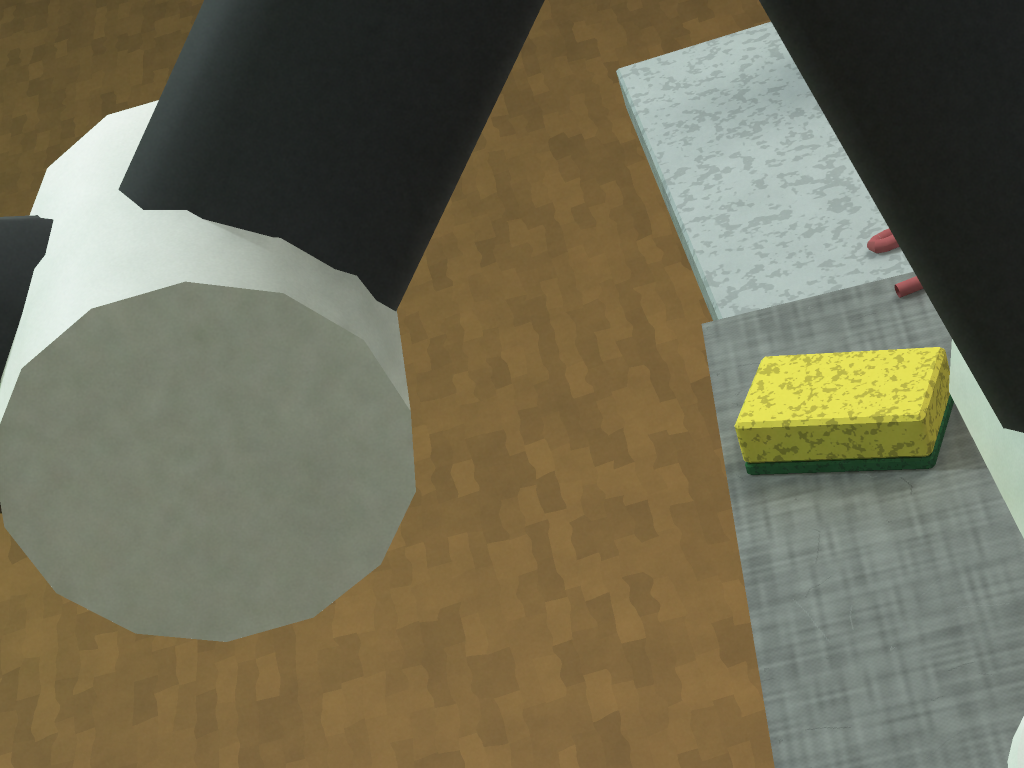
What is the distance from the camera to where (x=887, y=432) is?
3.545 feet

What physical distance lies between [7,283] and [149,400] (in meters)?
0.062

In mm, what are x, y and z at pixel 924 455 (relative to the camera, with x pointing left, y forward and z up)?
(-177, 1082, -31)

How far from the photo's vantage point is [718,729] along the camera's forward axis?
2124mm

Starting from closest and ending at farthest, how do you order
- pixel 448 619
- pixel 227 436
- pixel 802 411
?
pixel 227 436 → pixel 802 411 → pixel 448 619

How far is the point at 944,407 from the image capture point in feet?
3.625

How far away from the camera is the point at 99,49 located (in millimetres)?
3848

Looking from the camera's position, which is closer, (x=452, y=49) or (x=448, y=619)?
(x=452, y=49)

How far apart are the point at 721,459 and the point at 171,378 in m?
1.884

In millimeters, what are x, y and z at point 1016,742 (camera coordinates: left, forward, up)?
(-176, 879, -125)

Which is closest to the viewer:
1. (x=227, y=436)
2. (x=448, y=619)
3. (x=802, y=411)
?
(x=227, y=436)

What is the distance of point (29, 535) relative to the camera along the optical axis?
2.027 feet

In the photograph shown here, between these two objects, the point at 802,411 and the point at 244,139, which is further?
the point at 802,411

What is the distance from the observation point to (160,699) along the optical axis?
2.379 meters

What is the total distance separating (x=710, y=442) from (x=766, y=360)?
4.441ft

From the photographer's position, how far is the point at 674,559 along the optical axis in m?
2.343

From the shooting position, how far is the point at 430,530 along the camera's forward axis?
98.22 inches

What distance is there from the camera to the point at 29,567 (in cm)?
264.1

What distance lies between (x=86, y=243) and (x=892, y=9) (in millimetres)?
219

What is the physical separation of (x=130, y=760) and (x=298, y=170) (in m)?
1.769

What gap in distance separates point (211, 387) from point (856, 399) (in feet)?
1.772

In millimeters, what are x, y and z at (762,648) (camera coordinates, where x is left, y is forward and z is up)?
(-101, 1014, -107)

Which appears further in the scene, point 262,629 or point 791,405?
point 791,405
